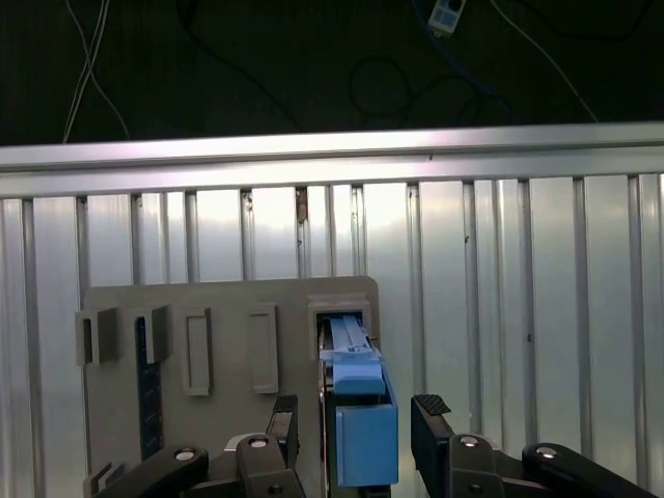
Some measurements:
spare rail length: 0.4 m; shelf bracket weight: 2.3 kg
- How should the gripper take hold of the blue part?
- Center the fingers on either side of it and close them gently so it doesn't tilt or jam.
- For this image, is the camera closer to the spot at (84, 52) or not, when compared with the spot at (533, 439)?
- no
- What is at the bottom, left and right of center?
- Black gripper fingers
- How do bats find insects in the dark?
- Many bats use echolocation, making high-pitched calls and listening for the echoes.
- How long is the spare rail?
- 0.4 m
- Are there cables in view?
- Yes, at the top.
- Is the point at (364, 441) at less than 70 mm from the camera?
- no
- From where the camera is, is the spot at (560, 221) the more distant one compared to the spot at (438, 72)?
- no
